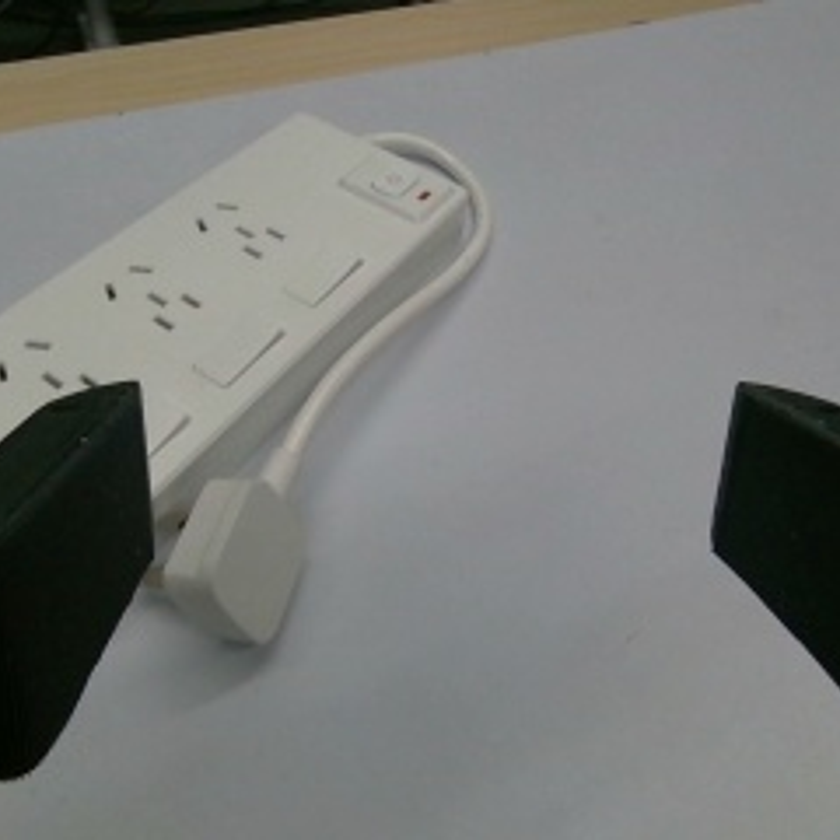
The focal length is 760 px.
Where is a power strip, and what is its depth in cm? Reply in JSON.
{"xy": [218, 306], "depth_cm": 25.1}
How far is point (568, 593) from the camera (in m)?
0.225
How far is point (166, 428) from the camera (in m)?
0.218
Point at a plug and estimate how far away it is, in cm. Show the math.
Location: (232, 568)
Endpoints: (206, 626), (273, 492)
Size in the image = √((273 − 206)² + (626 − 492)²) = 150 px
Real size ≈ 3.8 cm
Depth = focal length × real size ÷ size in the image = 760 × 3.8 ÷ 150 = 19.3 cm
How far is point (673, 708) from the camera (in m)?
0.207
